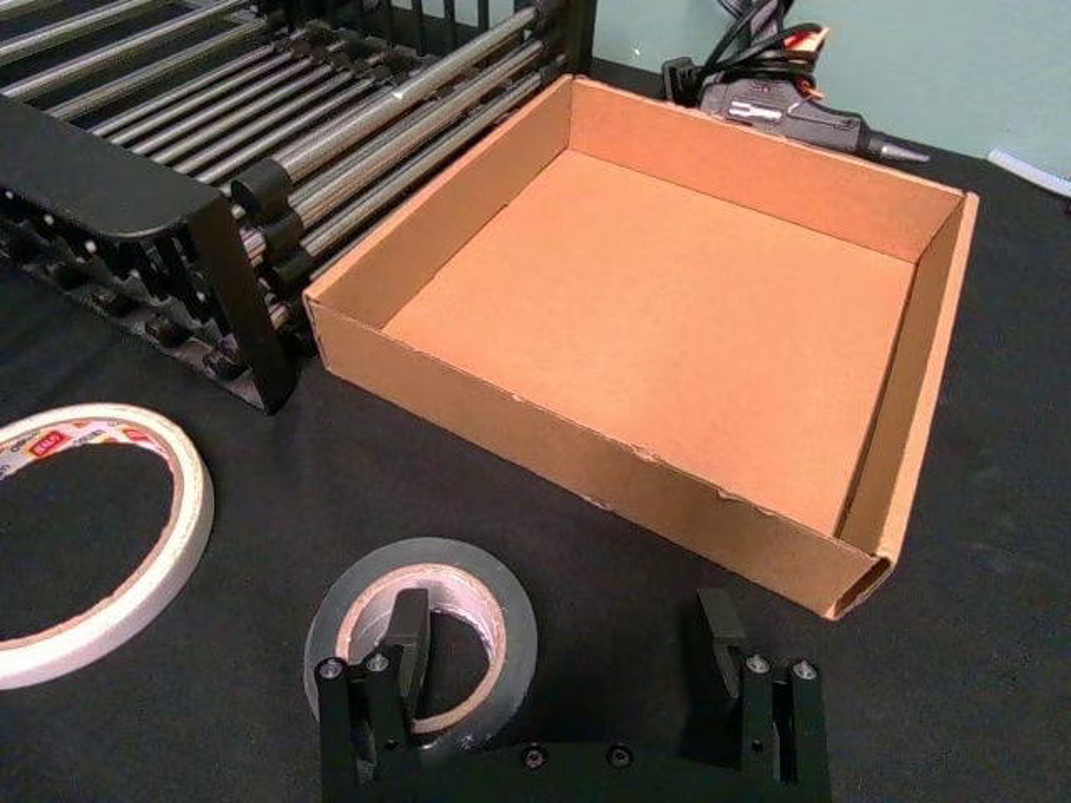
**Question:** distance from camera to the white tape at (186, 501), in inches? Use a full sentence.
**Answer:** The distance from the camera to the white tape at (186, 501) is 8.1in.

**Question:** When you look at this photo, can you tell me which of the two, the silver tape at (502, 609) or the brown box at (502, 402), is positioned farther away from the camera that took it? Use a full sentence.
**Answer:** Of the silver tape at (502, 609) and the brown box at (502, 402), the one sitting further away is the brown box.

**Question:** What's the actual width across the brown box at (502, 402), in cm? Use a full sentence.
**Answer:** The width across the brown box at (502, 402) works out to 20.3cm.

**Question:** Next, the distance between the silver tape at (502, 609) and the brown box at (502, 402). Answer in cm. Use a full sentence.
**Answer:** The distance of the silver tape at (502, 609) from the brown box at (502, 402) is about 6.4cm.

